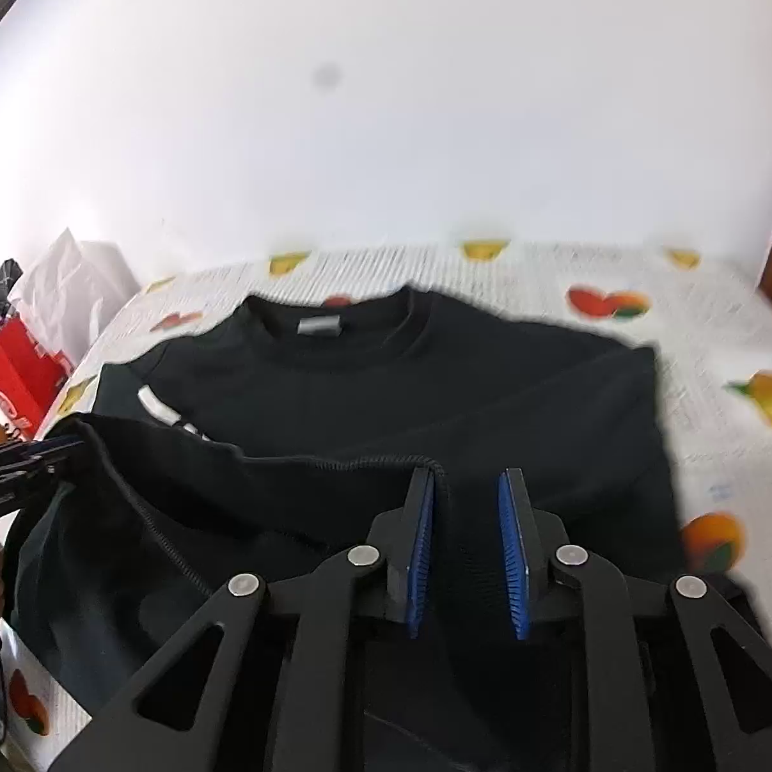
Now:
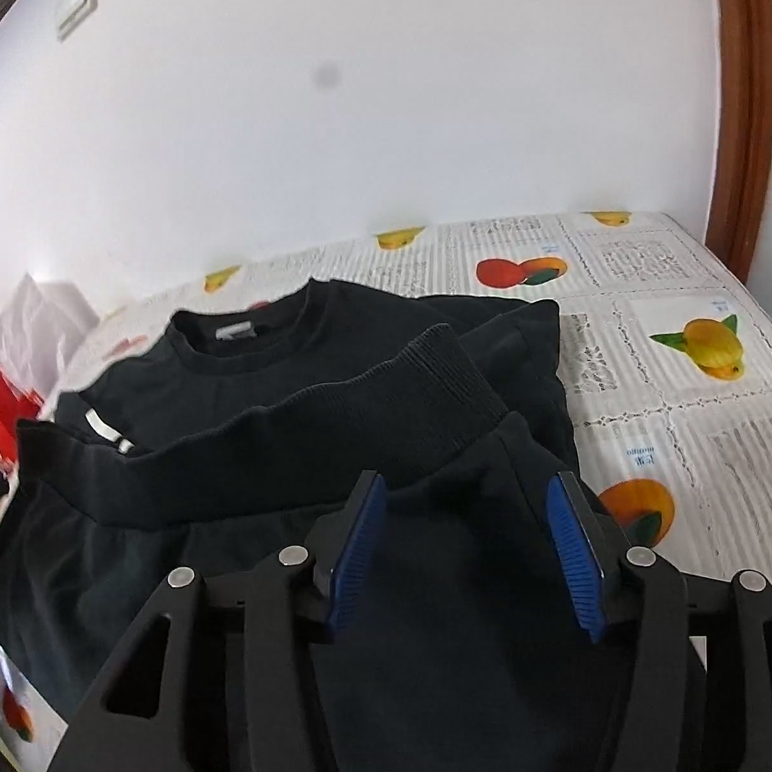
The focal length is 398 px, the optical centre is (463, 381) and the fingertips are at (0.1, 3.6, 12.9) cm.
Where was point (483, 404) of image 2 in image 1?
[600, 440]
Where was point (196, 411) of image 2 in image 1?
[276, 405]
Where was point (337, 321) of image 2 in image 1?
[439, 334]
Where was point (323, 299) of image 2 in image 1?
[425, 310]
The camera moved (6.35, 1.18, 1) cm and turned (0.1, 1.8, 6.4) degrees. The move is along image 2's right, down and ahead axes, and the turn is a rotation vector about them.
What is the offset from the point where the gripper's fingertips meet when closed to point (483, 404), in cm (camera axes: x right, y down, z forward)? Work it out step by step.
Match in image 1: (600, 440)
Lens distortion: too large to triangulate
Estimated depth ≈ 16.7 cm
Right of the camera = (x − centre x) × depth ÷ focal length = (483 − 463) × 16.7 ÷ 398 = 0.8 cm
Down from the camera = (y − centre y) × depth ÷ focal length = (404 − 381) × 16.7 ÷ 398 = 1.0 cm
From the fingertips = (right, down, depth) − fingertips = (0.8, 1.0, 16.7) − (0.1, 3.6, 12.9) = (0.7, -2.6, 3.8) cm
Between the fingers? no
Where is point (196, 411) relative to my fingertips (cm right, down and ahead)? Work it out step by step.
Match in image 1: (276, 405)
Lens distortion: too large to triangulate
Estimated depth ≈ 24.7 cm
Right of the camera ≈ -19.9 cm
Down from the camera ≈ 2.2 cm
From the fingertips = (right, down, depth) − fingertips = (-19.9, 2.2, 24.7) − (0.1, 3.6, 12.9) = (-20.0, -1.4, 11.8) cm
Between the fingers? no
